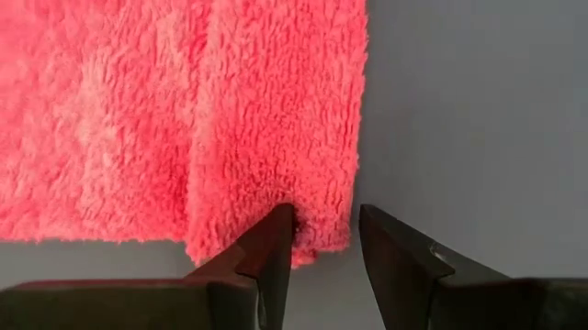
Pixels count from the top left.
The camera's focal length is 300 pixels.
Is the pointing axis of your fingers within 2 inches of the bright pink terry towel at pixel (180, 100)? Return a boolean.
Answer: false
